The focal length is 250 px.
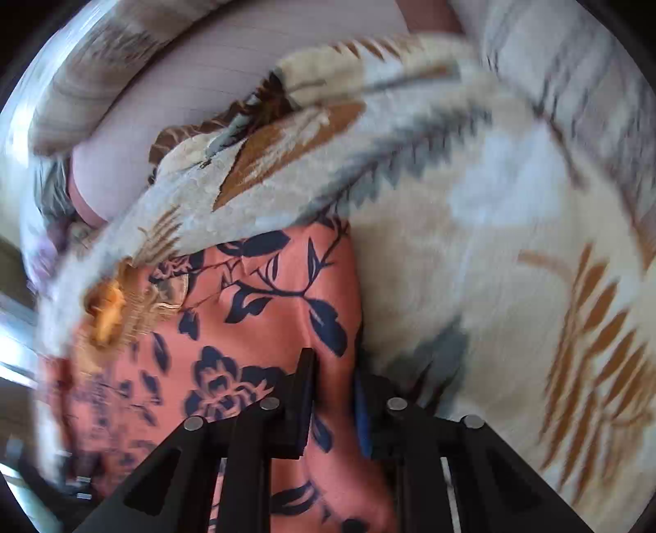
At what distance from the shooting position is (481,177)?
126 mm

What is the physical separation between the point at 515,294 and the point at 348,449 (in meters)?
0.098

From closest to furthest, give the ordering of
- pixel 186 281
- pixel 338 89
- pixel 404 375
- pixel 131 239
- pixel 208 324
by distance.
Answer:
pixel 404 375, pixel 208 324, pixel 186 281, pixel 338 89, pixel 131 239

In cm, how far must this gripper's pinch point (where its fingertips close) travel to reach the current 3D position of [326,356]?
2.9

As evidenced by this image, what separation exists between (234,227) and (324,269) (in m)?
0.113

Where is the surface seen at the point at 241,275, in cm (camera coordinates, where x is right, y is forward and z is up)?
(-5.4, 14.4, 0.7)

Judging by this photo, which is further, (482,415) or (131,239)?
(131,239)

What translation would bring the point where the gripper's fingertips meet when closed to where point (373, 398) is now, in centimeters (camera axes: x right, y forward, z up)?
(1.3, -4.7, -0.2)

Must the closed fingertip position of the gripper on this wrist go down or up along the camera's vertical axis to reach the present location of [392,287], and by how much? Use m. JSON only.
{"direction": "up", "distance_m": 0.037}

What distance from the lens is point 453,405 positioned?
0.093 metres

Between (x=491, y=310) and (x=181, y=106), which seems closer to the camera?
(x=491, y=310)

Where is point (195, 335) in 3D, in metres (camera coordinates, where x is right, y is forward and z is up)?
(-0.083, 0.134, -0.029)

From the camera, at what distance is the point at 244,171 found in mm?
211

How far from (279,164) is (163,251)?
14.2 centimetres

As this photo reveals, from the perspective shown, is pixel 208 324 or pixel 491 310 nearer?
pixel 491 310

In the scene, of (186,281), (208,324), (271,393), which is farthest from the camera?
(186,281)

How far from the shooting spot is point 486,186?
12.2 centimetres

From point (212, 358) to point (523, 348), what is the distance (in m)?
0.158

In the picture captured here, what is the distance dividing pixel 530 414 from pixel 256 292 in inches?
6.15

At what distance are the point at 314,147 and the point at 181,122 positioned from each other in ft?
0.723

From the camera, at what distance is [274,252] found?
0.451ft

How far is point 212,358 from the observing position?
0.127 metres

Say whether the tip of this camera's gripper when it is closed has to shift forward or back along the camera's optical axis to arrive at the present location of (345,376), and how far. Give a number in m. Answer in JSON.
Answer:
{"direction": "back", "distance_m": 0.030}

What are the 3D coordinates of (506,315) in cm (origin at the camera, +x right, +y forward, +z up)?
(7.7, 9.2, -1.2)

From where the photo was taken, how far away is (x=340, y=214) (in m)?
0.155

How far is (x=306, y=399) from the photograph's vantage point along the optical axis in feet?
0.270

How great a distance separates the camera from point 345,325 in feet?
0.345
